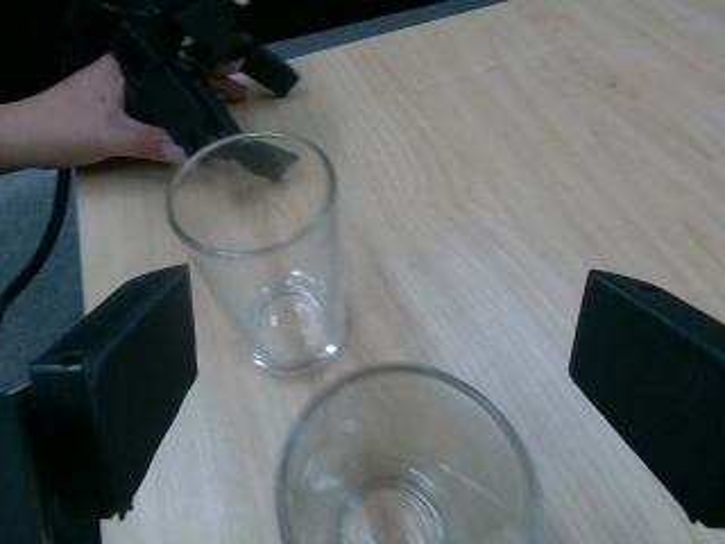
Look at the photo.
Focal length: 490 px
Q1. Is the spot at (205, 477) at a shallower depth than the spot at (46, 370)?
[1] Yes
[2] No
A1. 2

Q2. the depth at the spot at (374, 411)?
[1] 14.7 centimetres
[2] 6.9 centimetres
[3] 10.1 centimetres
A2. 1

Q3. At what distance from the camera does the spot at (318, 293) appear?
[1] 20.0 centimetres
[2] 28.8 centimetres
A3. 1

